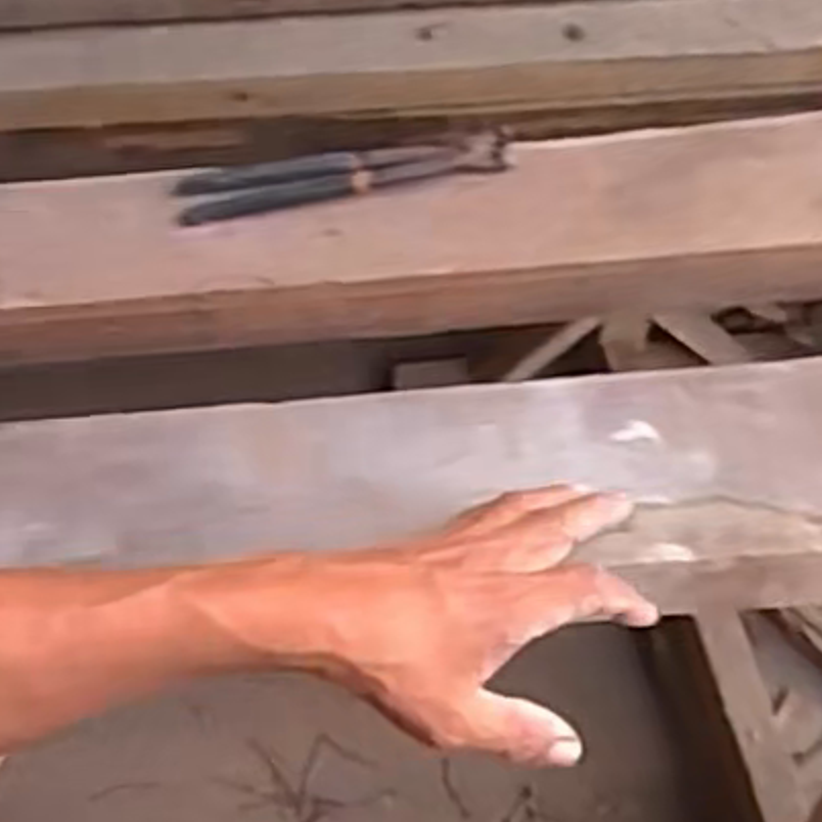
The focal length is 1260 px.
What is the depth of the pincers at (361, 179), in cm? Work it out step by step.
Opposite edges: (175, 201), (510, 157)
Real size ~ 22.5 cm
Size in the image = sqrt((510 - 175)**2 + (201 - 157)**2) = 338 px
Distance = focal length * real size / size in the image = 1260 * 22.5 / 338 = 83.9 cm
